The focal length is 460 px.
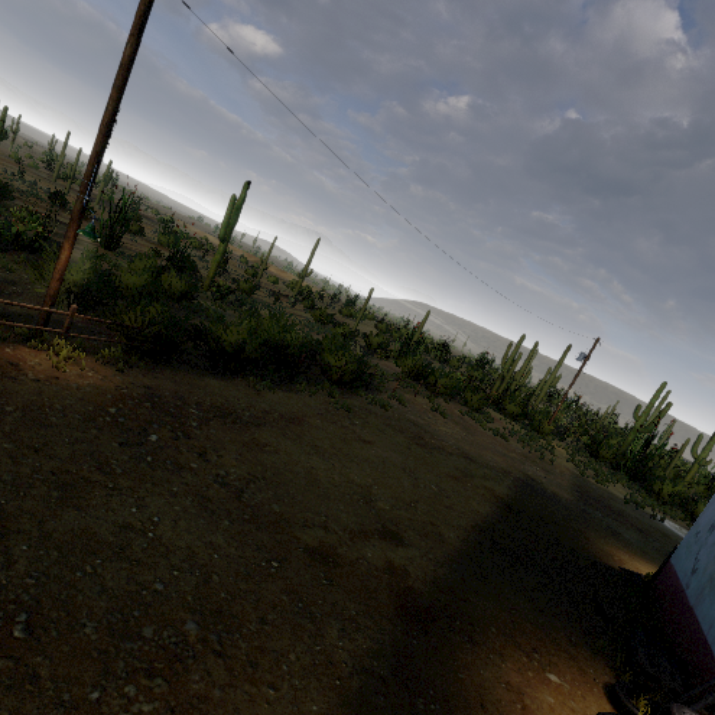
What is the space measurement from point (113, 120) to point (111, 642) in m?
8.96

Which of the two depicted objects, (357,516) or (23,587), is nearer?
(23,587)

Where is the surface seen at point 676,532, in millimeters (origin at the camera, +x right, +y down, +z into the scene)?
(15903, 8819, 22998)

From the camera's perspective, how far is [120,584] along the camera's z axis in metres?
4.43

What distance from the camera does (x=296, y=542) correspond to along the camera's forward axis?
6.49m

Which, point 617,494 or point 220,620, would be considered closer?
point 220,620

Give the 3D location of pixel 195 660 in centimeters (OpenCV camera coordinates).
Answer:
(-146, 274, 399)

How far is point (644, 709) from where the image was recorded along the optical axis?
5833mm

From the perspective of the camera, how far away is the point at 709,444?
4710 centimetres

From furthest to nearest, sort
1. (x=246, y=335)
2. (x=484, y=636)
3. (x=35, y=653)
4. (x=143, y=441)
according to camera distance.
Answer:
(x=246, y=335)
(x=143, y=441)
(x=484, y=636)
(x=35, y=653)

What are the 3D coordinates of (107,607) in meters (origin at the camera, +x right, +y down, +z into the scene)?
(-2.32, 2.33, 4.13)

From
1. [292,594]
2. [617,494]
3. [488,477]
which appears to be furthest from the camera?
[617,494]

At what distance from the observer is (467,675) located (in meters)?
5.44

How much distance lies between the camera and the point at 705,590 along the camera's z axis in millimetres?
8737

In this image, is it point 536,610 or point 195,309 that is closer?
point 536,610

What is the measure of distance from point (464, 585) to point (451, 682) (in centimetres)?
229

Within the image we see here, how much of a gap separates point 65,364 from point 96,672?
268 inches

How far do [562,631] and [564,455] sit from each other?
25765 millimetres

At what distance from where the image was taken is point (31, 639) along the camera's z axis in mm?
3551

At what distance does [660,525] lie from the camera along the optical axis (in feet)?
74.7

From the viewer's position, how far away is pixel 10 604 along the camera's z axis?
3.74 m

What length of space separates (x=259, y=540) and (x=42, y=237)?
18647 mm

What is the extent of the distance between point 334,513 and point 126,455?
3434 mm
